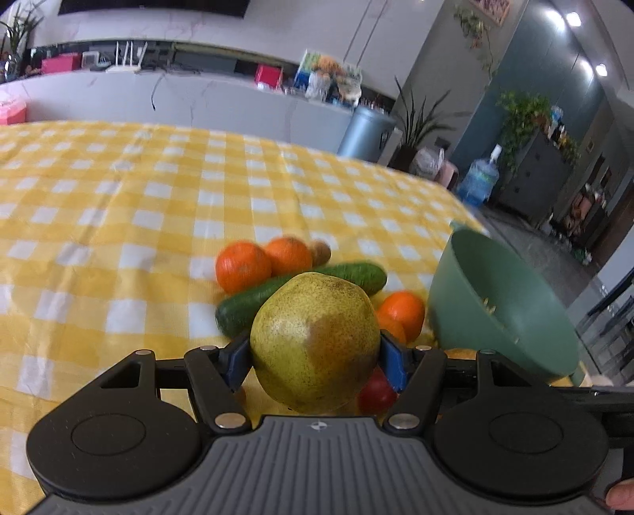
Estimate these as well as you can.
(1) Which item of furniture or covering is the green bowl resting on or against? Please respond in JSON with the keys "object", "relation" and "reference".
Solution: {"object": "green bowl", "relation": "on", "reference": "table with a yellow and white checked tablecloth"}
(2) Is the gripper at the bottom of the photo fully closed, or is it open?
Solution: The gripper is open, with its two jaws apart.
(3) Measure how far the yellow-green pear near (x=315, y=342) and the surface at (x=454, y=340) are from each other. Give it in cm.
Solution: About 15.9 centimeters.
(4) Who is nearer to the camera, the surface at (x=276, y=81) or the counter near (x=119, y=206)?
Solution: The nearer one is the counter near (x=119, y=206).
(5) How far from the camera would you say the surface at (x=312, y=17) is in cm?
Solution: Somewhere near 132.2 centimeters.
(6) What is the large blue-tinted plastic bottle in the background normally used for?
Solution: It is normally used for storing and supplying drinking water, often with a dispenser.
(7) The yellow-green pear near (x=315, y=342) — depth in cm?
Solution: 10.8 centimeters or so.
